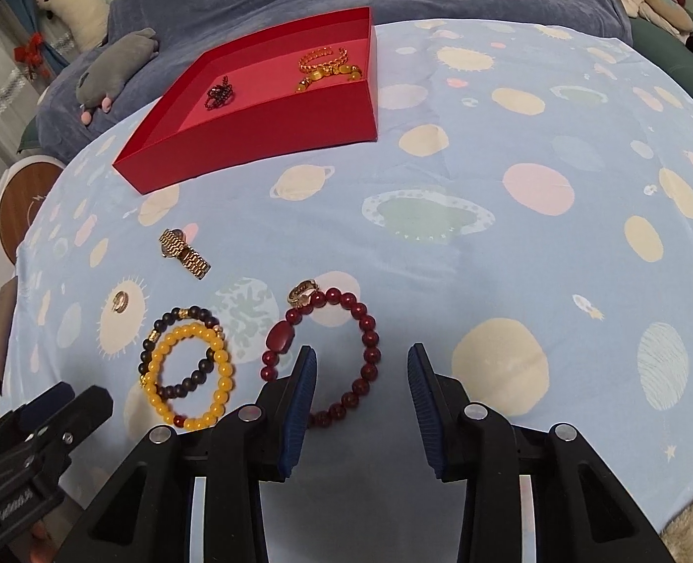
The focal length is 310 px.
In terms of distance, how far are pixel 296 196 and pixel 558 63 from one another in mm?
336

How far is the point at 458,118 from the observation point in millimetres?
198

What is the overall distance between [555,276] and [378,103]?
19.1 cm

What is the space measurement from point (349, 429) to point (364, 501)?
0.114ft

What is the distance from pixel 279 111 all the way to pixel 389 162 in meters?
0.082

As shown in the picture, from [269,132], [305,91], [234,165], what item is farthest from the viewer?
[234,165]

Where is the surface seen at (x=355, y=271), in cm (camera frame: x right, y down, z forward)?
(0.4, -0.5, 15.9)

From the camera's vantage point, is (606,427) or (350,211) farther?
(350,211)

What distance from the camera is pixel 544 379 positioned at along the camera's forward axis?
11.3 centimetres

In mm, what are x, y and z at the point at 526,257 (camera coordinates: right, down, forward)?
(93, -12, 140)

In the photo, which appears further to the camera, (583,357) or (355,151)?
(355,151)

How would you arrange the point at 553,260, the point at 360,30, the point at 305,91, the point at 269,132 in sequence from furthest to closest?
the point at 360,30 → the point at 269,132 → the point at 305,91 → the point at 553,260

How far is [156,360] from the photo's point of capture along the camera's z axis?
159 mm

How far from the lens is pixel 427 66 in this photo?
0.244m

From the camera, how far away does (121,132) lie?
0.395 meters

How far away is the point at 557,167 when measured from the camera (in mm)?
160

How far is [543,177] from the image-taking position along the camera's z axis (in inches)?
6.26

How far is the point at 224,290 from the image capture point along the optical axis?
6.88 inches

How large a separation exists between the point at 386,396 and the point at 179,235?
0.181m

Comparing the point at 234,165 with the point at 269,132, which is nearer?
the point at 269,132

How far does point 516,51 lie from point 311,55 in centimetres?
24.8

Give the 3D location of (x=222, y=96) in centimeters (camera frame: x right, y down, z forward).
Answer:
(-14.7, -21.3, 29.0)

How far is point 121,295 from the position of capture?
19.8cm
